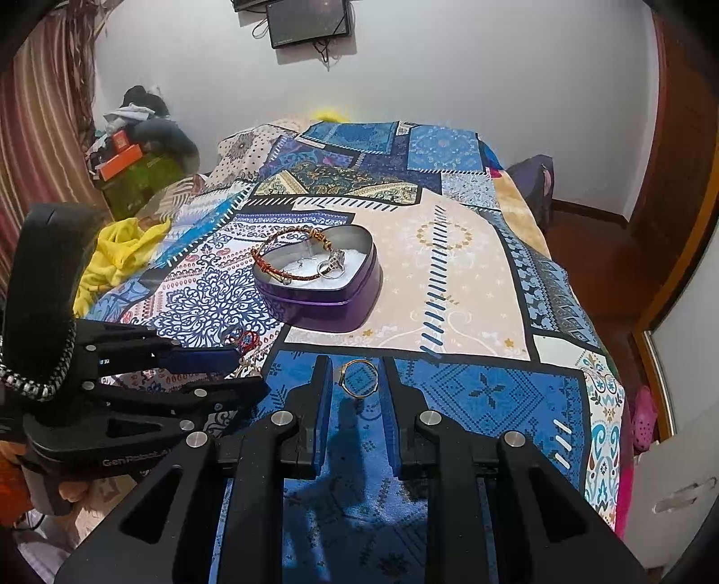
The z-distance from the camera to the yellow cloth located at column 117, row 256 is 50.8 centimeters.
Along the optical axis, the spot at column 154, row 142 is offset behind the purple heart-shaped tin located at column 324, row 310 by 98.8 centimeters.
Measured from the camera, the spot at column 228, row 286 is 25.5 centimeters away.
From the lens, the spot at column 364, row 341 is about 17.6 centimeters away.
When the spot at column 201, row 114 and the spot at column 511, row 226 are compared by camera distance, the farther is the spot at column 201, row 114.
